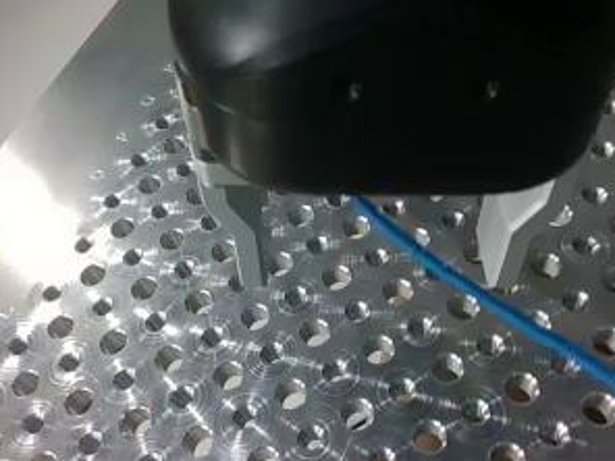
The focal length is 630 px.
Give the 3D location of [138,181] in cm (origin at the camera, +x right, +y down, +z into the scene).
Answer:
(-6.3, -1.8, 23.7)

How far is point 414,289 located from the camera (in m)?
0.191

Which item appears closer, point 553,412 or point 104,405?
point 553,412

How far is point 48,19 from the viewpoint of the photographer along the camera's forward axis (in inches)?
12.36

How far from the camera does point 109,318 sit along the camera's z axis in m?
0.204

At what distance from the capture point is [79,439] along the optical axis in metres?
0.182

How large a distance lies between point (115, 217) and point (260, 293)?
0.066 metres

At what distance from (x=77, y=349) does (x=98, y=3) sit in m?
0.192

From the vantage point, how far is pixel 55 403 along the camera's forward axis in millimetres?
190

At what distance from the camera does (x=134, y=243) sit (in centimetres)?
22.1

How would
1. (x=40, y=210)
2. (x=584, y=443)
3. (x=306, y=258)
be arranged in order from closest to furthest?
(x=584, y=443)
(x=306, y=258)
(x=40, y=210)

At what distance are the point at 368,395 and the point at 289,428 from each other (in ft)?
0.078

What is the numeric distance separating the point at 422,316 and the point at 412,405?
2.7 centimetres

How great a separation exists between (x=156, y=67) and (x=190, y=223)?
87mm

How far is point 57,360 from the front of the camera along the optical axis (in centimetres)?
19.9

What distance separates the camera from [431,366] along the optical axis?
176 mm

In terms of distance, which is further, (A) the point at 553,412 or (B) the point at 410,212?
(B) the point at 410,212

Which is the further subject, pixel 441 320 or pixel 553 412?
pixel 441 320

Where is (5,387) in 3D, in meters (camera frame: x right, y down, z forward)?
(-0.093, 0.048, 0.197)

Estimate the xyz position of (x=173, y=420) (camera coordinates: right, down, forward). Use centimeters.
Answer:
(-3.8, 5.4, 18.1)

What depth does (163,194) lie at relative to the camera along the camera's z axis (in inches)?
9.13

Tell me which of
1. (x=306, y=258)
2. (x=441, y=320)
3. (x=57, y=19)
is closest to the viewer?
(x=441, y=320)

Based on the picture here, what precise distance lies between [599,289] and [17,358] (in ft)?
0.586
